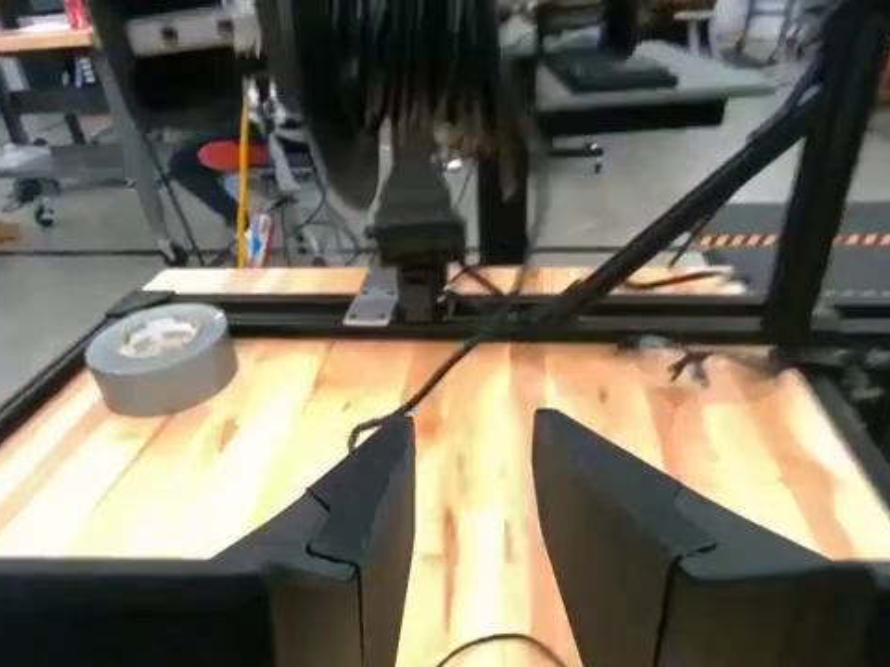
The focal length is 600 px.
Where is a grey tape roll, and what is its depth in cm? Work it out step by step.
Location: (162, 360)
Opposite edges: (95, 379), (230, 340)
Size in the image = √((230 − 95)² + (379 − 340)²) = 141 px
Real size ≈ 12.7 cm
Distance = focal length × real size / size in the image = 600 × 12.7 / 141 = 54.0 cm
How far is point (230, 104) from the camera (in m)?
0.222
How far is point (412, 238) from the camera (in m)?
0.586
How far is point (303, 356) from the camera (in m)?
0.636
